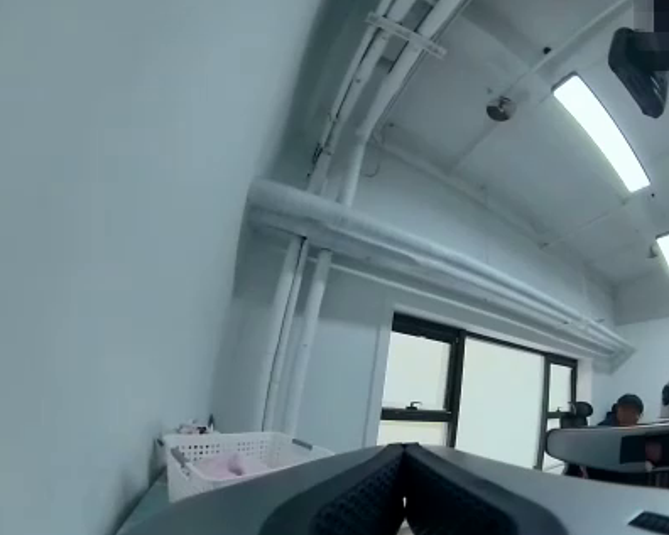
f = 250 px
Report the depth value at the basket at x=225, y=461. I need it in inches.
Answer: 21.1 inches
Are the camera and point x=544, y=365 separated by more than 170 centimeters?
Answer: yep
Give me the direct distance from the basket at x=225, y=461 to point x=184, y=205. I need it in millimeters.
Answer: 711 millimeters
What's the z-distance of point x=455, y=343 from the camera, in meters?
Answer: 2.320 meters
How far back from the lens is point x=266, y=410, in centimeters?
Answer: 133.4 centimeters
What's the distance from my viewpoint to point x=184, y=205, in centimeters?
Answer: 75.7 centimeters
